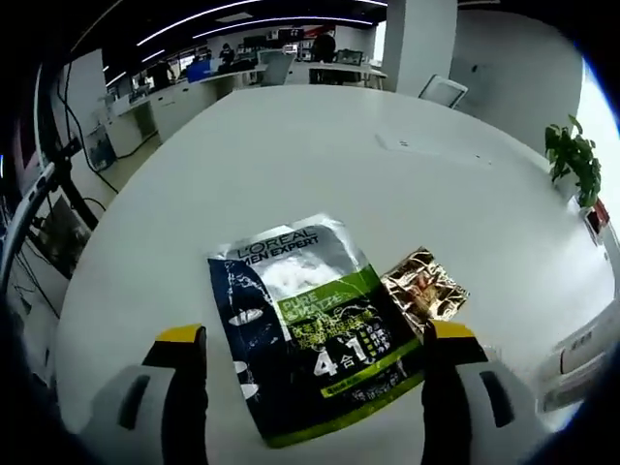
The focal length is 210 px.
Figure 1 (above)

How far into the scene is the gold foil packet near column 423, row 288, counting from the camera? 5.5 inches
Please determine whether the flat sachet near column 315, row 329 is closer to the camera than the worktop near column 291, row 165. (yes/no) yes
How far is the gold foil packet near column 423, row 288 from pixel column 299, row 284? 3.8 inches
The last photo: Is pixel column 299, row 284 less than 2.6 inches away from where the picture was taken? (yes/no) no
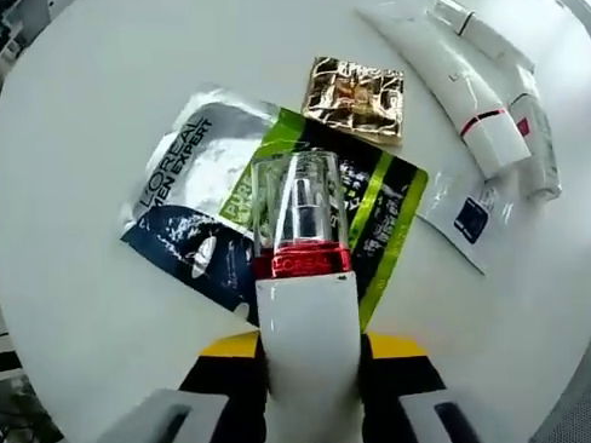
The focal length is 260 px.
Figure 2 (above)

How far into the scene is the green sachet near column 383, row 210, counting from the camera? 5.3 inches
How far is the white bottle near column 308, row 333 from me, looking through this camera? 3.5 inches
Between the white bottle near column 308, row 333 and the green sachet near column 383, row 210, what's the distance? 3.1 inches
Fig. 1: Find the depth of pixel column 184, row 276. 5.7 inches
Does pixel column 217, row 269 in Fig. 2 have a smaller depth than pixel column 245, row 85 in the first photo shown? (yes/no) yes
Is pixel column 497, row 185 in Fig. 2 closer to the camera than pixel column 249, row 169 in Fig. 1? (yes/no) yes
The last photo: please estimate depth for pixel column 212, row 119 5.9 inches
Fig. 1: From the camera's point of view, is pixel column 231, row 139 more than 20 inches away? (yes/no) no
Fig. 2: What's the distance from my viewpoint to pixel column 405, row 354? 3.2 inches
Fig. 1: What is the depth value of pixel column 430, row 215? 7.7 inches
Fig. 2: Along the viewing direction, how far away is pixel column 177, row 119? 6.0 inches
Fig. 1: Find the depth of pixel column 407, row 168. 10.0 inches
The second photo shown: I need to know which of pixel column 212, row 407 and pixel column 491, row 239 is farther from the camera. pixel column 491, row 239
